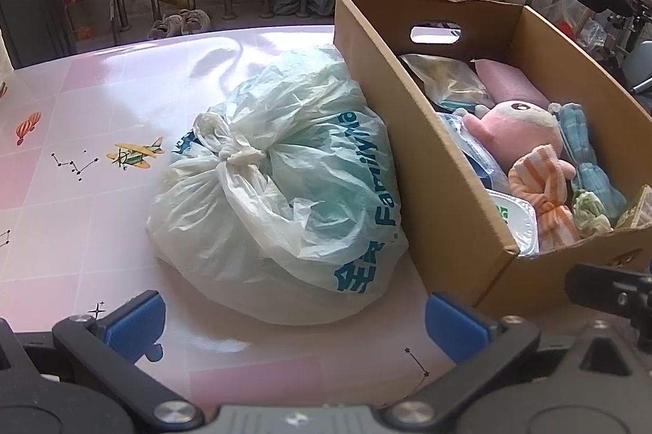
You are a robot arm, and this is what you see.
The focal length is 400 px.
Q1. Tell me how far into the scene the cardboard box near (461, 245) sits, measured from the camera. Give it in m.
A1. I'd say 0.248 m.

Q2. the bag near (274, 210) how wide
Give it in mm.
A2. Somewhere near 191 mm.

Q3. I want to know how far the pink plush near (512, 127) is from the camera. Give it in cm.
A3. Its depth is about 35.9 cm.

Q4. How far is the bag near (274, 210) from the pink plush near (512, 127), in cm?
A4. Just about 25.8 cm.

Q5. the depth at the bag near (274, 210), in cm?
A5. About 27.4 cm.

